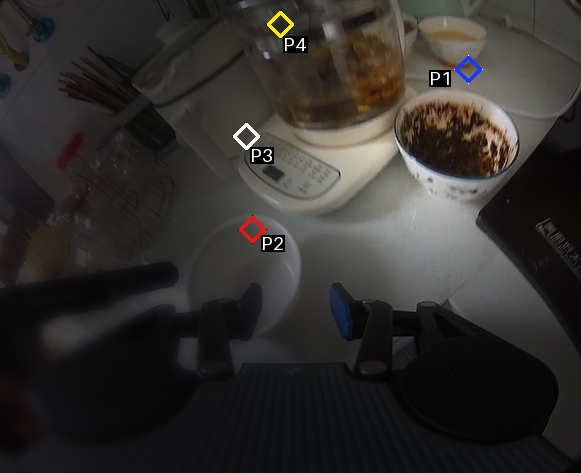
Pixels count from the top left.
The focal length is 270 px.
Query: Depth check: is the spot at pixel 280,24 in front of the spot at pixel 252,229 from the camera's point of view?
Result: yep
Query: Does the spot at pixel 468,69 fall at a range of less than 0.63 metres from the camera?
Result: yep
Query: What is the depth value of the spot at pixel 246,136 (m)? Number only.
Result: 0.349
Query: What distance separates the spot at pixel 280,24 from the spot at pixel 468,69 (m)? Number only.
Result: 0.340
